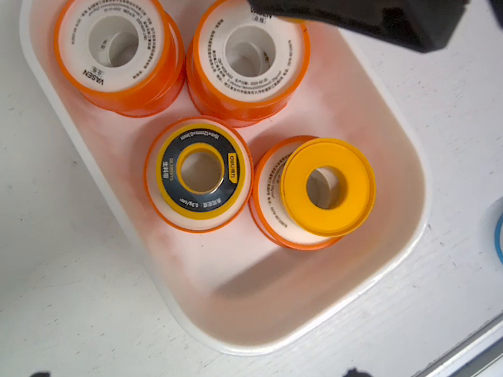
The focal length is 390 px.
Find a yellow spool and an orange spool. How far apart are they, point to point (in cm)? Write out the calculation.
Yellow spool: at (327, 166), depth ≈ 24.0 cm
Orange spool: at (119, 40), depth ≈ 25.0 cm
Gap in the image plane ≈ 15.1 cm
Depth gap = 25.0 − 24.0 = 1.0 cm
Straight-line distance = √(gap in the image plane² + depth gap²) = √(15.1² + 1.0²) = 15.1 cm
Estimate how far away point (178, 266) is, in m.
0.267
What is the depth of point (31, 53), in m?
0.221
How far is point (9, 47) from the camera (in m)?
0.286
